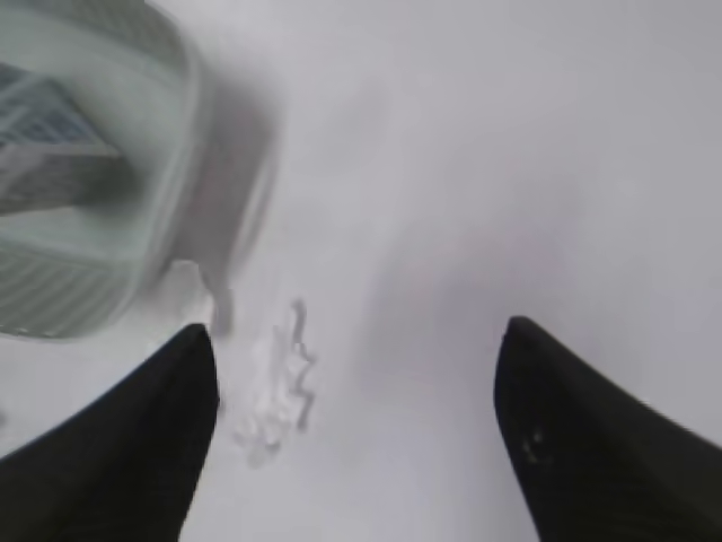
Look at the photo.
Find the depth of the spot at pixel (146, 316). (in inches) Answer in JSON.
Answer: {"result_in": 12.4}
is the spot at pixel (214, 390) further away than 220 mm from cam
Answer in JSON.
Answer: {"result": false}
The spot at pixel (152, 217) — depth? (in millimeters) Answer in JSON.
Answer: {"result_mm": 306}
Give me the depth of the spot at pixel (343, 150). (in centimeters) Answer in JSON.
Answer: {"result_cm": 30.3}
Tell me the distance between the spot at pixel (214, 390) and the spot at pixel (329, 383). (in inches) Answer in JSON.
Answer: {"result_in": 8.4}
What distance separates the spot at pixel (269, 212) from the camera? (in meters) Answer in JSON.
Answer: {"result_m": 0.307}
